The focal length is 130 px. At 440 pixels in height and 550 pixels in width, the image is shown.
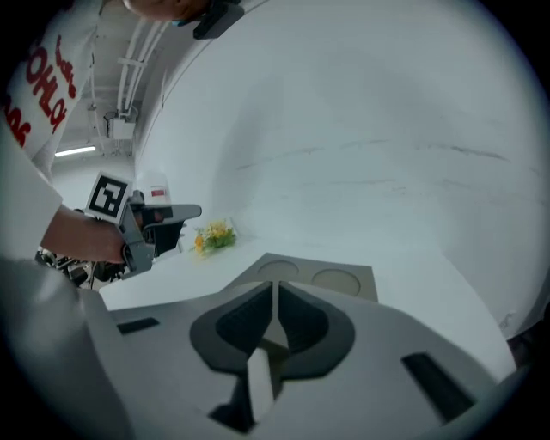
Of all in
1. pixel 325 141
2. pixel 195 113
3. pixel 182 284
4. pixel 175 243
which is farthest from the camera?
pixel 195 113

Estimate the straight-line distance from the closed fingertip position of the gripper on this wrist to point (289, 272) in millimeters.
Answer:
135

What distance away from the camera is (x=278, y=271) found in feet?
0.772

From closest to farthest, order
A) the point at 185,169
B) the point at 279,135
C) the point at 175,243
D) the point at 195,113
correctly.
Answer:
the point at 175,243 < the point at 279,135 < the point at 195,113 < the point at 185,169

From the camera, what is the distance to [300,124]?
33.1 cm

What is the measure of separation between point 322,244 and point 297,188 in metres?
0.194

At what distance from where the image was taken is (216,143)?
52.2 cm

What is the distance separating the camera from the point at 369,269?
0.649 ft

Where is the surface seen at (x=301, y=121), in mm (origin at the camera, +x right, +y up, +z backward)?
(72, 287, -328)

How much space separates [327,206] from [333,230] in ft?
0.244

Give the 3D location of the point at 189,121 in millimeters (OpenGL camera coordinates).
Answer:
(-538, 600, -600)

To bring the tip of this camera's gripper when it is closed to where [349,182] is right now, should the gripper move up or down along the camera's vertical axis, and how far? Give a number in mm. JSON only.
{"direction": "up", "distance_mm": 149}

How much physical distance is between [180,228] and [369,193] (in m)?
0.441

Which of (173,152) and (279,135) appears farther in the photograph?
(173,152)

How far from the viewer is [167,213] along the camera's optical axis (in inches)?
6.75

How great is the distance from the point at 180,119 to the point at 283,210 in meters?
0.975

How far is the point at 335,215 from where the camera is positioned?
1.163 ft

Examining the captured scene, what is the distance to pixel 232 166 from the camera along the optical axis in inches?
19.79

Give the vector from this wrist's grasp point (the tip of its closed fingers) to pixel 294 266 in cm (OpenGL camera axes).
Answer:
(4.2, -4.2, -13.8)

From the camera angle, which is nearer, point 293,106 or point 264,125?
point 293,106

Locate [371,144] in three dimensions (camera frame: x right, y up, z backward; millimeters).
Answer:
(239, 186, -258)

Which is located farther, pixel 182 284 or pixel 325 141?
pixel 325 141

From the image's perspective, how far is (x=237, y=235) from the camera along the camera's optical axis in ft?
1.930

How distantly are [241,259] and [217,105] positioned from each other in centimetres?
68.3

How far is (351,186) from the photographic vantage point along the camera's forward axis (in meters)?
0.313

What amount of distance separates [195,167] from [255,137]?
45.7cm

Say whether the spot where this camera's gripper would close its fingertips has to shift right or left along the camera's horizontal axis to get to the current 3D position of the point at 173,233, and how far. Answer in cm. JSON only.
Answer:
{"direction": "left", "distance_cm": 18.7}
